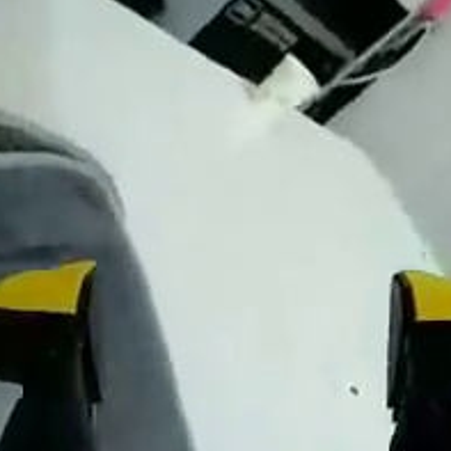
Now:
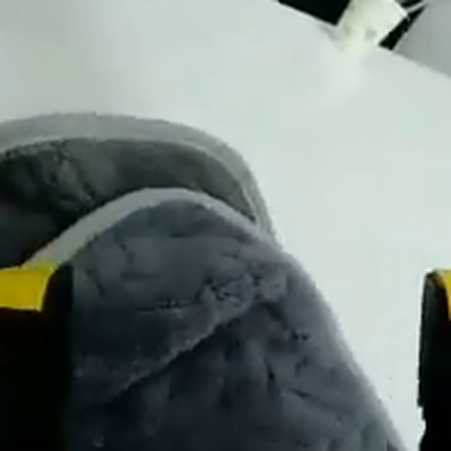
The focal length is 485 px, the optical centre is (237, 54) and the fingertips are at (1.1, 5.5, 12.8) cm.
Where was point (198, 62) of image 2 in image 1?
[119, 100]
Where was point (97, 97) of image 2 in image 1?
[24, 98]
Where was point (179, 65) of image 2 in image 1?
[100, 95]
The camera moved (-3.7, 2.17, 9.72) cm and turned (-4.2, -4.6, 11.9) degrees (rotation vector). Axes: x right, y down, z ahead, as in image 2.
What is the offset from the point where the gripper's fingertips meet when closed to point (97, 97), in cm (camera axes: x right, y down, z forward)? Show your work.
Match in image 1: (24, 98)
Lens distortion: too large to triangulate
Depth by eye: about 23.5 cm
Right of the camera: about -7.0 cm
Down from the camera: about 2.2 cm
From the fingertips = (right, down, depth) - fingertips = (-7.0, 2.2, 23.5) - (1.1, 5.5, 12.8) = (-8.1, -3.3, 10.7) cm
Between the fingers? no
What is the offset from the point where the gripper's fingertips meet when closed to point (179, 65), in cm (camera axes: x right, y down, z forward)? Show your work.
Match in image 1: (100, 95)
Lens distortion: too large to triangulate
Depth by eye: about 31.5 cm
Right of the camera = (x - centre x) * depth / focal length = (179 - 237) * 31.5 / 485 = -3.8 cm
Down from the camera = (y - centre y) * depth / focal length = (65 - 54) * 31.5 / 485 = 0.7 cm
From the fingertips = (right, down, depth) - fingertips = (-3.8, 0.7, 31.5) - (1.1, 5.5, 12.8) = (-4.9, -4.8, 18.7) cm
Between the fingers? no
